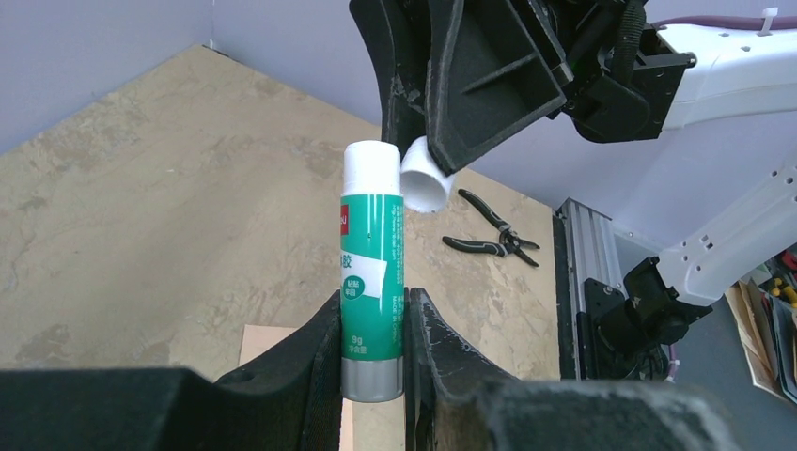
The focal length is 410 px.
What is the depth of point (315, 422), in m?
0.080
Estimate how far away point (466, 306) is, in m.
0.537
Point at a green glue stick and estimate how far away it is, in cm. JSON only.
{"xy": [372, 254], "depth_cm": 11.4}
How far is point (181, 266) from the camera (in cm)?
43.2
